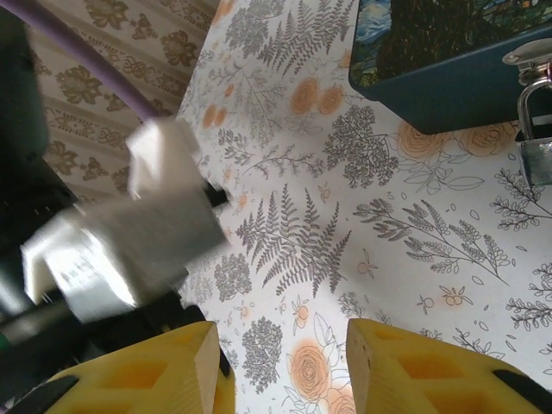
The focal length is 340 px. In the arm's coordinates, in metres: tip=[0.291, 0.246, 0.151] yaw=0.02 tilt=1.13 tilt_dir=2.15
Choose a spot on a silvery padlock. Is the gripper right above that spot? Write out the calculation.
Silvery padlock: pixel (536, 142)
Spot straight below the gripper: (476, 344)
Error right in the image ≈ 0.059 m
Error up in the image ≈ 0.083 m
Image right, in the arm's axes = (cos(yaw), sin(yaw)) = (cos(0.02), sin(0.02)) = (1.000, 0.020)
Image up, in the arm's axes = (-sin(yaw), cos(yaw)) = (-0.020, 1.000)
Move = error right × image right + error up × image up = 0.059 × (1.000, 0.020) + 0.083 × (-0.020, 1.000) = (0.057, 0.084) m
Target = tip + move = (0.291, 0.246) + (0.057, 0.084) = (0.348, 0.330) m
Length of the move = √(0.057² + 0.084²) = 0.102 m
Lined up (within 0.02 m)? 0.102 ≥ 0.02, so no
